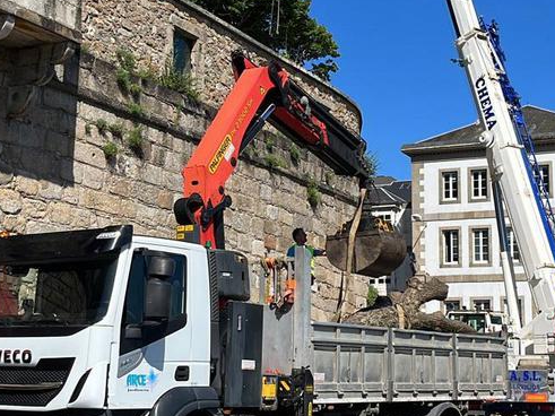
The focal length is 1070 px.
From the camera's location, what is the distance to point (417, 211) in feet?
186

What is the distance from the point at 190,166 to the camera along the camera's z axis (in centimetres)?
1206

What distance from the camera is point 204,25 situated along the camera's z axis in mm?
19977

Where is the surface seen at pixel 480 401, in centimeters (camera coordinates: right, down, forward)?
(279, 265, 1463)

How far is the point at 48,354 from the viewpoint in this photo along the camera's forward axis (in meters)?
9.28

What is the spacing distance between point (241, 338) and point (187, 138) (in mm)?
8763

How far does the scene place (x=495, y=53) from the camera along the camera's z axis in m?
25.9

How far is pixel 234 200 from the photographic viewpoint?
65.4 ft

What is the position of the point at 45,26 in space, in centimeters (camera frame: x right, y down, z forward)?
(-319, -250, 1468)

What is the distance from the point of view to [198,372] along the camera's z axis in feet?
33.3

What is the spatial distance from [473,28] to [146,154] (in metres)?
10.9

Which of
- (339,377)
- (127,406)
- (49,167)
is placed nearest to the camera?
(127,406)

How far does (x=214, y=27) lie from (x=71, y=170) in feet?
17.0

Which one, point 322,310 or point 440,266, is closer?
point 322,310

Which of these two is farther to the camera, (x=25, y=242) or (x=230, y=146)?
(x=230, y=146)

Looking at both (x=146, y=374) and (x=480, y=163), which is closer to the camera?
(x=146, y=374)

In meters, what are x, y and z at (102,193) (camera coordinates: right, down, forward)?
(-2.78, -0.23, 17.02)

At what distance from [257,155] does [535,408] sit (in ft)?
29.1

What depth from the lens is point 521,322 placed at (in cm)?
2674

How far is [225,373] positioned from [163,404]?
112 centimetres

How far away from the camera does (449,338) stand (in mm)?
14057

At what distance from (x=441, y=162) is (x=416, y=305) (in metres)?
37.7

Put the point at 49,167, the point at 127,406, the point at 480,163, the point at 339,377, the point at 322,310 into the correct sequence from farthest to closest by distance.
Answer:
the point at 480,163
the point at 322,310
the point at 49,167
the point at 339,377
the point at 127,406
